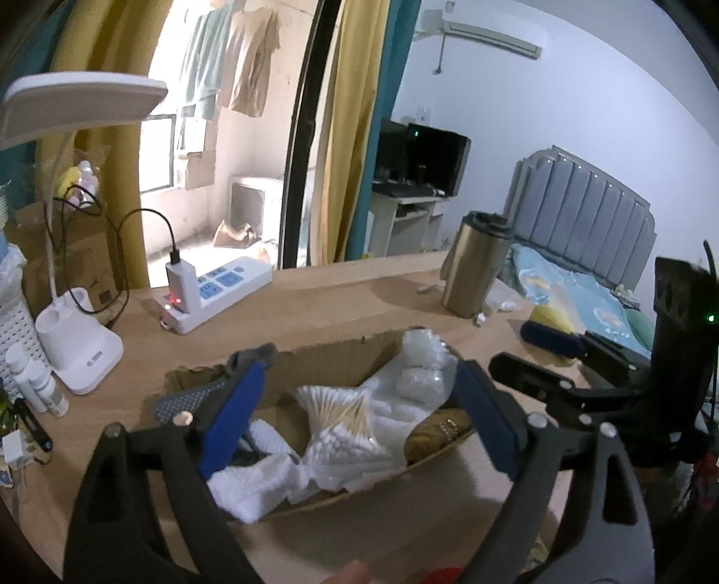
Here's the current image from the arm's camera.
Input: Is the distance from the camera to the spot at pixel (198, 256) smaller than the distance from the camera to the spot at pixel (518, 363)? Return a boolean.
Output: false
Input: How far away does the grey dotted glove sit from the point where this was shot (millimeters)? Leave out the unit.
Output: 158
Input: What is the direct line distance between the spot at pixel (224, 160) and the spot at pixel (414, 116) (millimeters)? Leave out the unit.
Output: 1627
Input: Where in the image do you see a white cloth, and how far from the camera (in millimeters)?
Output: (252, 490), 111 millimeters
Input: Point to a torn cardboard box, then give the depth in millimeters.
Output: (315, 351), 236 millimeters
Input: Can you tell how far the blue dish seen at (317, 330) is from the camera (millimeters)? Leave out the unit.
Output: can't see any blue dish
